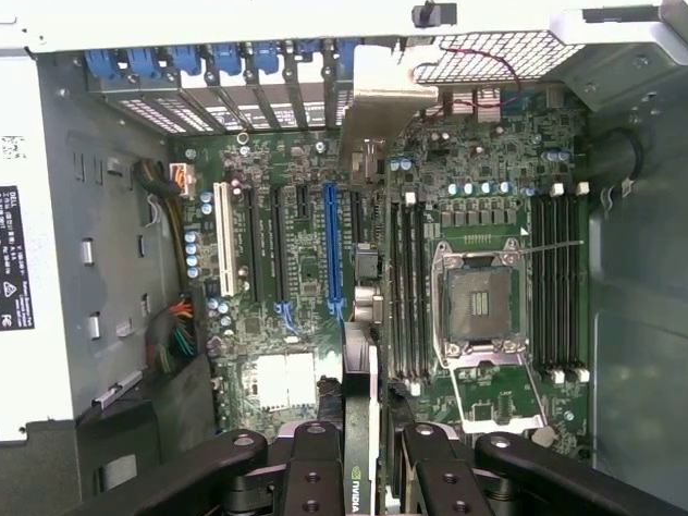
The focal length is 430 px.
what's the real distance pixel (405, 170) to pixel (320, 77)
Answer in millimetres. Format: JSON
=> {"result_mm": 124}
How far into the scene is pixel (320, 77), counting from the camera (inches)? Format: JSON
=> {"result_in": 9.0}
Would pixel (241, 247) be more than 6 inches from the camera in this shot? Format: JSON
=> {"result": true}
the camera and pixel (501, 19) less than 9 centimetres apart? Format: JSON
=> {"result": false}
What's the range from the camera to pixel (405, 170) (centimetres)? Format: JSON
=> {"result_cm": 33.3}
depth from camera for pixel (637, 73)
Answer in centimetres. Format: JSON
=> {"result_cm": 23.4}
